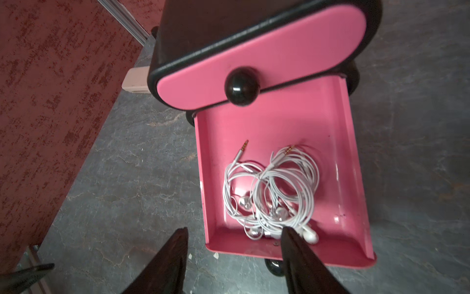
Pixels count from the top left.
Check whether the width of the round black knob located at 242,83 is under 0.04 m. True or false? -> true
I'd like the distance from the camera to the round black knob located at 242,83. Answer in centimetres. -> 13.0 cm
